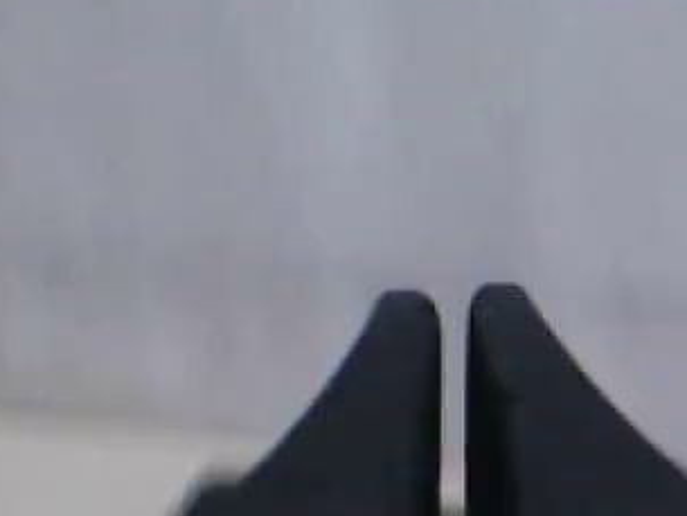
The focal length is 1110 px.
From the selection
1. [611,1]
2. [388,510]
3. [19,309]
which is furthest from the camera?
[19,309]

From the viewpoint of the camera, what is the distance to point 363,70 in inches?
25.78

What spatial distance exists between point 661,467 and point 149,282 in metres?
0.682

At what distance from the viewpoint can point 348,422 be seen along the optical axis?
3.49 inches

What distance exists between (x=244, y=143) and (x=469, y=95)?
0.474ft

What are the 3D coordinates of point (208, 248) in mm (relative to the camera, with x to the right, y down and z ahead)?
(-87, -6, 727)

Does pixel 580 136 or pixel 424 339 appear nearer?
pixel 424 339

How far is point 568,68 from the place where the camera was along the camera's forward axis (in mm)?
628

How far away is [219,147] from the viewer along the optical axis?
694 millimetres

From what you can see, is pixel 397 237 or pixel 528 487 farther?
pixel 397 237

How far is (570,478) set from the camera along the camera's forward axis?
0.079m

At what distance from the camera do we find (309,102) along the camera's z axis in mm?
670

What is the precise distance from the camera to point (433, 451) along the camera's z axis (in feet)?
0.322

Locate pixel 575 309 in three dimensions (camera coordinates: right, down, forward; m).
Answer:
(0.143, 0.032, 0.689)

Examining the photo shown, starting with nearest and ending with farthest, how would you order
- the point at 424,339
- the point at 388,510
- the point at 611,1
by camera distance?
the point at 388,510
the point at 424,339
the point at 611,1

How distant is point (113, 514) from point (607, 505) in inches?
25.76

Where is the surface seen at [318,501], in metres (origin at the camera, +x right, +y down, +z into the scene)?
(-0.002, 0.016, 0.077)

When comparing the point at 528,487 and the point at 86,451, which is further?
the point at 86,451

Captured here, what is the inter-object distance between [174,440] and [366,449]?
71.8 centimetres

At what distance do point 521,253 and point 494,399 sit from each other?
23.42 inches

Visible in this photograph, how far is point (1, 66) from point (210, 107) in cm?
13.5

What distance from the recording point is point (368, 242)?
69.9 cm

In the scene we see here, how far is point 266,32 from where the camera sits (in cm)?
65.8
